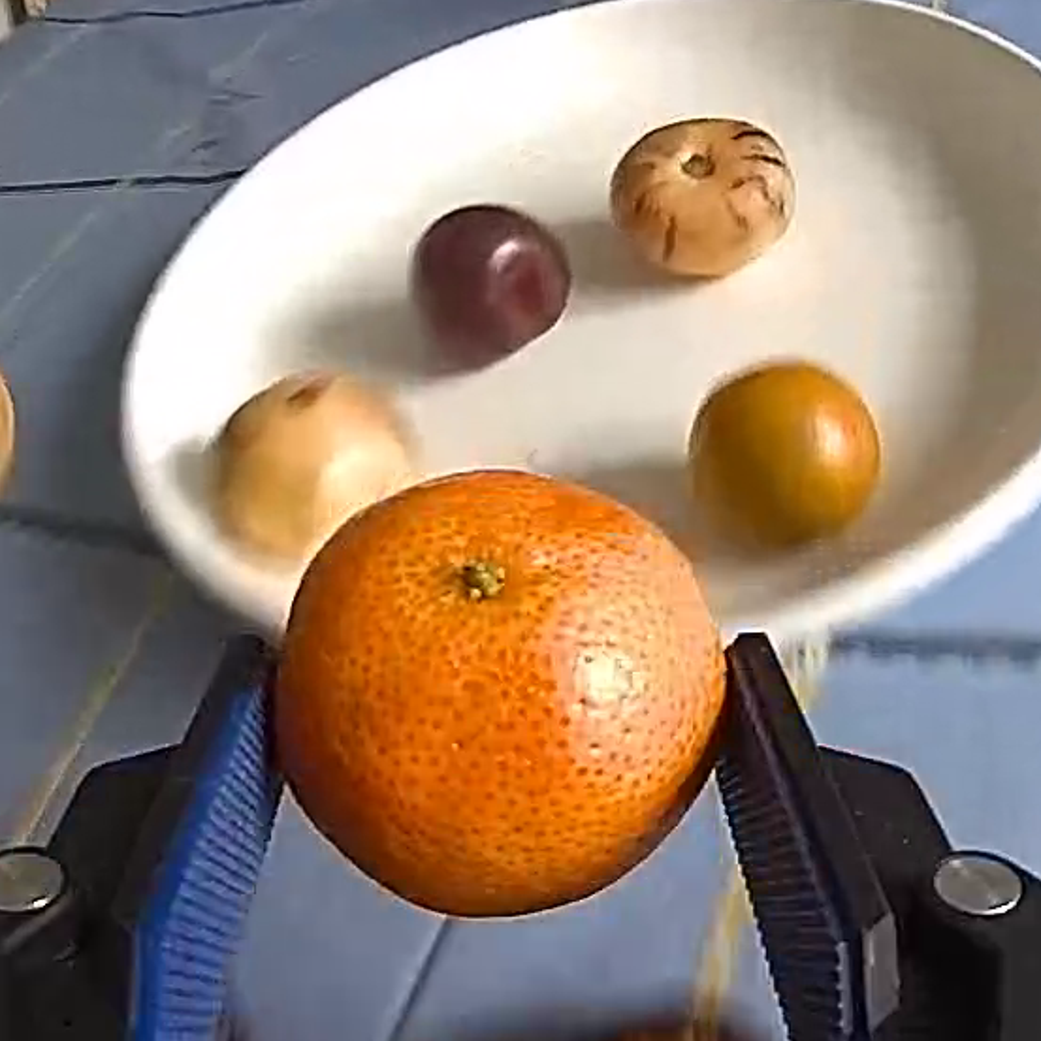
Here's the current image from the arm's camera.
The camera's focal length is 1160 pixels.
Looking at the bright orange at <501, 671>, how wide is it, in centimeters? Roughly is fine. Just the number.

4

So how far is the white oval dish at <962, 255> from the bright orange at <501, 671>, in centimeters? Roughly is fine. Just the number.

22

